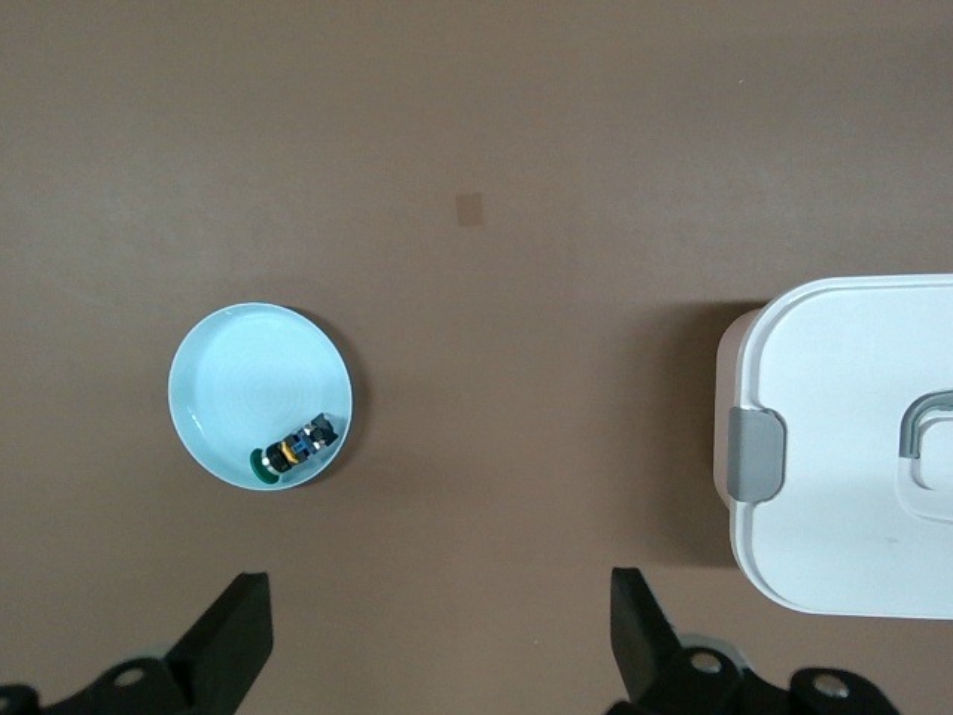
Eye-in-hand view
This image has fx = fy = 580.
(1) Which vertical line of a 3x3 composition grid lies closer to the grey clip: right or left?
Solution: right
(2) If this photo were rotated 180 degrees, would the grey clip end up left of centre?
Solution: yes
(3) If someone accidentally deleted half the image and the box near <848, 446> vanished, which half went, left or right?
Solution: right
